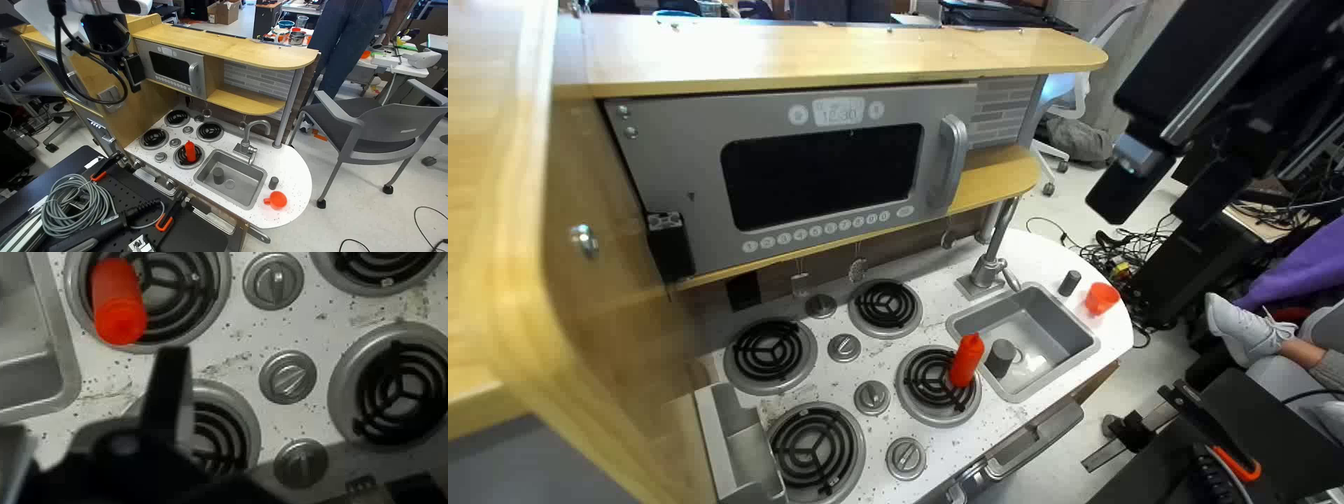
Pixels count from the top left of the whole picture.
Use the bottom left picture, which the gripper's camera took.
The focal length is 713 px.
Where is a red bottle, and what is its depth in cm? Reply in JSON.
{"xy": [117, 301], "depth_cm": 46.8}
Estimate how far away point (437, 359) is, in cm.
65.6
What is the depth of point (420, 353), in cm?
64.9
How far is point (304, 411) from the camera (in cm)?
65.1
